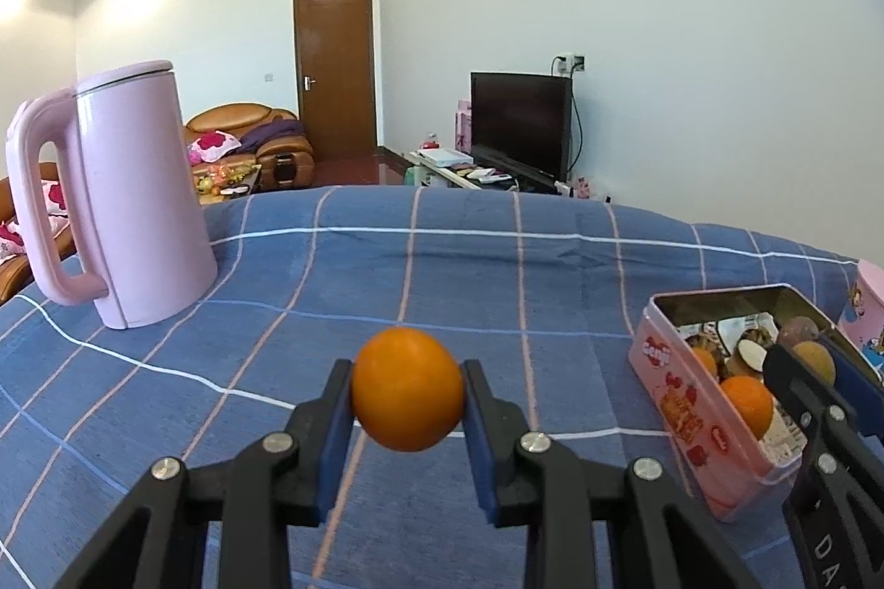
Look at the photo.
If you rotated this photo by 180 degrees, would the small round citrus fruit at (409, 395) be the higher of the two, compared with the pink kettle?
yes

Suppose the pink kettle stays put and the small round citrus fruit at (409, 395) is blown toward it. Would the small round citrus fruit at (409, 395) drift to the right in the photo?
no

Moving from the small round citrus fruit at (409, 395) to the pink kettle, does the horizontal pixel coordinate increase?
no

Subtracting the camera distance of the pink kettle from that of the small round citrus fruit at (409, 395), is the result negative or positive?
negative

